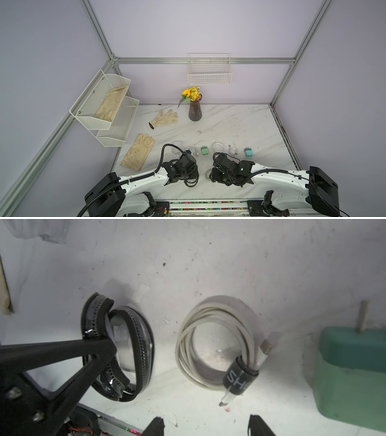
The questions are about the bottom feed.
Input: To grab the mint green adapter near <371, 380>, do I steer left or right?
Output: right
